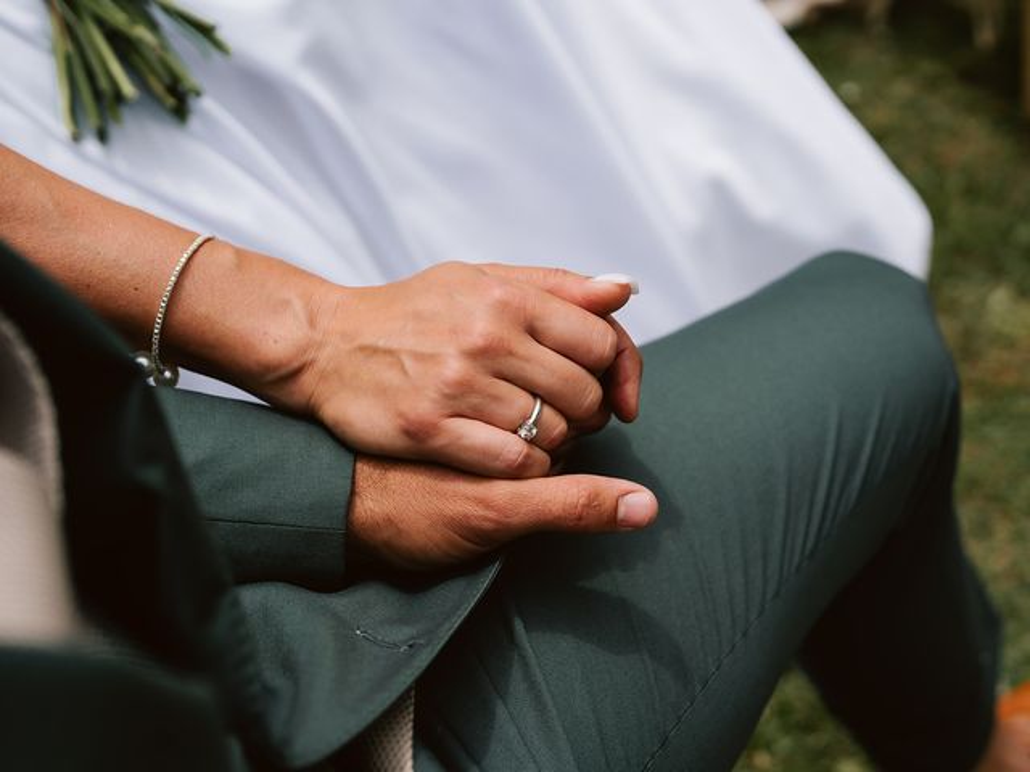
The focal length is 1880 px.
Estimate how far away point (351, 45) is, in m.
0.82
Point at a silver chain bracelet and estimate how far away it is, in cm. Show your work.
Location: (155, 338)
Edges: (155, 385), (197, 237)
Apparent size = √((197 − 155)² + (385 − 237)²) = 154 px
True size ≈ 5.6 cm
Depth = focal length × true size ÷ apparent size = 1880 × 5.6 ÷ 154 = 68.4 cm
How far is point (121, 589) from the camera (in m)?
0.47
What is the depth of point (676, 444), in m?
0.68
